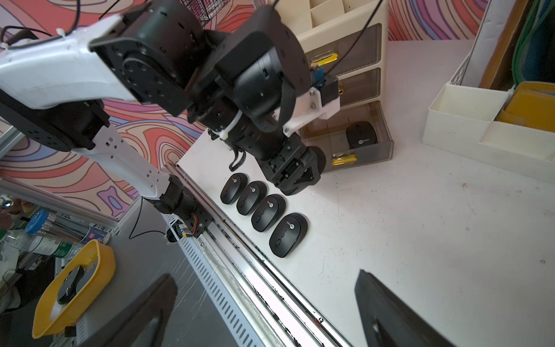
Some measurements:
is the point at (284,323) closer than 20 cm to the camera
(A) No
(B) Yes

(A) No

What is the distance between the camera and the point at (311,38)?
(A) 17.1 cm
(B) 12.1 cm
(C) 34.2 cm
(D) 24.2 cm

(C) 34.2 cm

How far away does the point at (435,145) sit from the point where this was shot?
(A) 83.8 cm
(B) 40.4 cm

(B) 40.4 cm

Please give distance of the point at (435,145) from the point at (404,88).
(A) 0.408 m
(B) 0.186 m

(B) 0.186 m

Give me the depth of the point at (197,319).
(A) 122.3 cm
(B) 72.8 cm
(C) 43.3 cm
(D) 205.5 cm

(C) 43.3 cm

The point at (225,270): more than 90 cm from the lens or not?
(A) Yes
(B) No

(B) No

